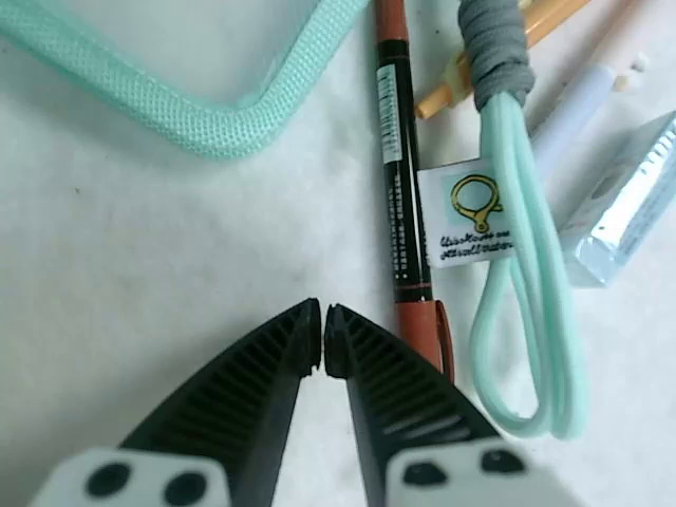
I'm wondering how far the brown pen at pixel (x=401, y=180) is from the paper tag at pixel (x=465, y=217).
It comes to 0.024 metres.
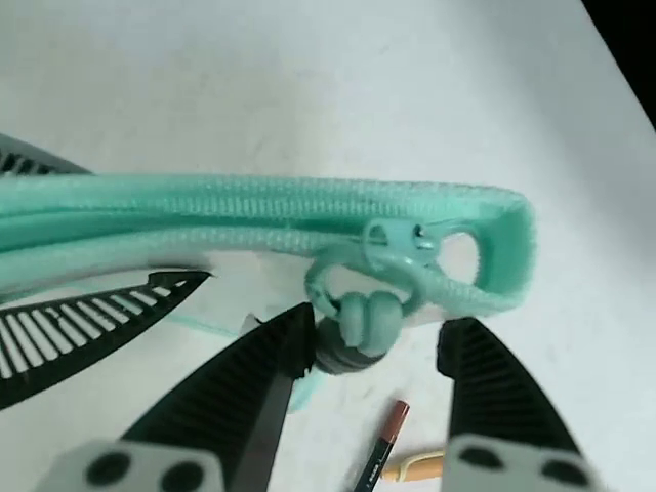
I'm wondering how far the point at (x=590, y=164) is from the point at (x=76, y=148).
It comes to 0.358 metres.
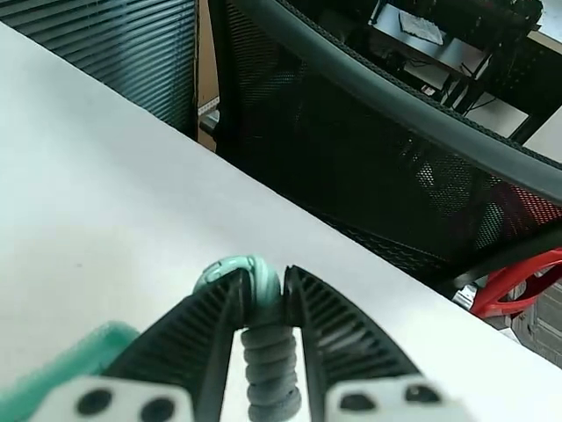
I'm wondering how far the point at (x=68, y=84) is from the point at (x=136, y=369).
It comes to 0.465 metres.
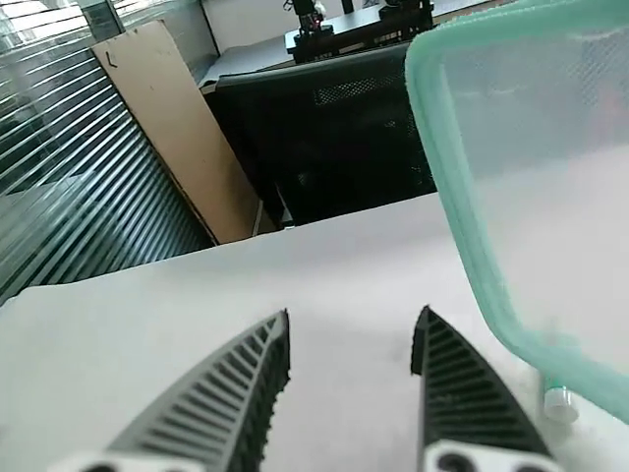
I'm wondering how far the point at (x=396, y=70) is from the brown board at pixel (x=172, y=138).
It comes to 0.760 metres.
